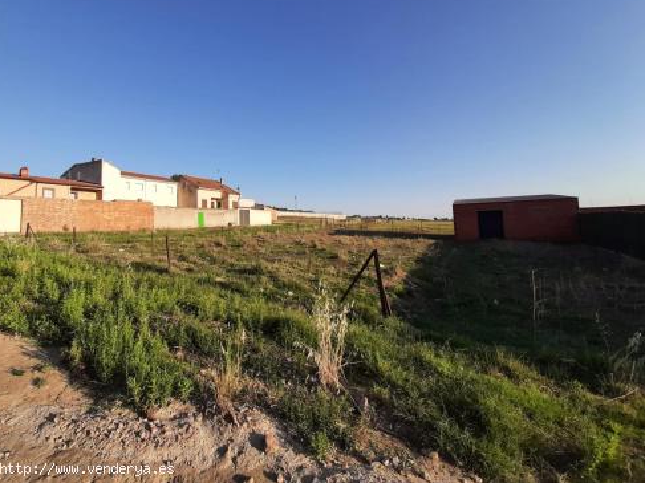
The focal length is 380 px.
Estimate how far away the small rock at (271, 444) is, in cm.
296.5
